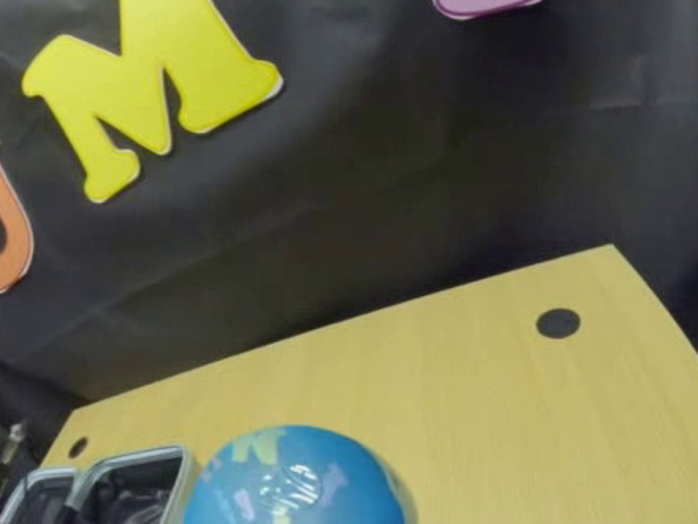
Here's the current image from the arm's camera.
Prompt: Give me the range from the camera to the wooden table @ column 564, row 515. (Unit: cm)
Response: around 36.0 cm

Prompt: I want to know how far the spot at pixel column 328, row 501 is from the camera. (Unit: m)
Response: around 0.067 m

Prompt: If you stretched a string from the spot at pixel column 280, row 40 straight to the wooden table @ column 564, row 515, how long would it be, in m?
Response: around 0.692 m

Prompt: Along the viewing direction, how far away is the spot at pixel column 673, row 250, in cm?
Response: around 75.3 cm

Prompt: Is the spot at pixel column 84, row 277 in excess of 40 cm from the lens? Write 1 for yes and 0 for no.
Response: 1

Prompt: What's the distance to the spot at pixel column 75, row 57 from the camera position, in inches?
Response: around 25.3 in

